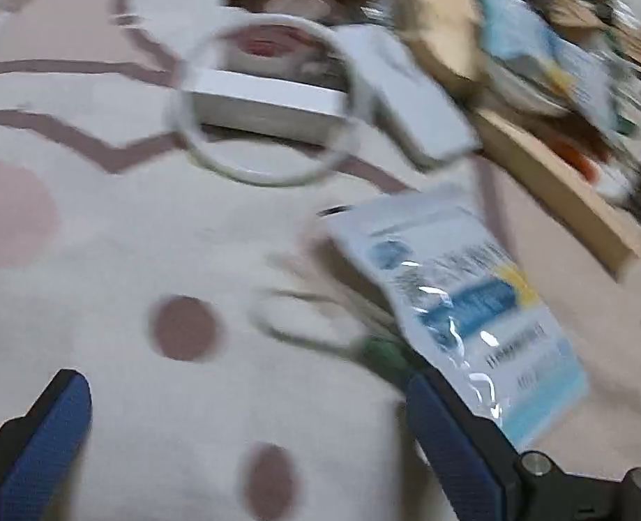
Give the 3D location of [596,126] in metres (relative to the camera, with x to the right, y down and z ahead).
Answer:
(0.144, -0.066, 0.180)

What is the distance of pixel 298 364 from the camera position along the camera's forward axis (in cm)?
12.9

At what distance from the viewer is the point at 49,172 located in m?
0.145

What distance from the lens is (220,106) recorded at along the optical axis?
0.545ft

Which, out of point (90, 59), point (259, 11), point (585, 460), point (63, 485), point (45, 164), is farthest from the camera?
point (259, 11)

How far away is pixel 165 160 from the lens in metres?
0.160

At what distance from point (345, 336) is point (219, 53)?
5.17 inches

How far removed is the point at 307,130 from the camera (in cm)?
17.3

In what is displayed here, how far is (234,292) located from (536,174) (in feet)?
0.461

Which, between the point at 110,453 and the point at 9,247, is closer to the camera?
the point at 110,453

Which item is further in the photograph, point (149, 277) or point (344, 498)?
point (149, 277)

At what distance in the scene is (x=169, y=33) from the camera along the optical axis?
20.3cm

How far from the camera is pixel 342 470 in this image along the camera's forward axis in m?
0.113

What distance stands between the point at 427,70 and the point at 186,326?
16.4 centimetres

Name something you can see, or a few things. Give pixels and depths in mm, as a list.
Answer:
- blue-and-white sachet (462, 311): 130 mm

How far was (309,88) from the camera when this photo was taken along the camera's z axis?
17.2 cm

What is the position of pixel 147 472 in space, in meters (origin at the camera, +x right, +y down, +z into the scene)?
(-0.046, 0.060, 0.102)

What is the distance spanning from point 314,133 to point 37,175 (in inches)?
4.58
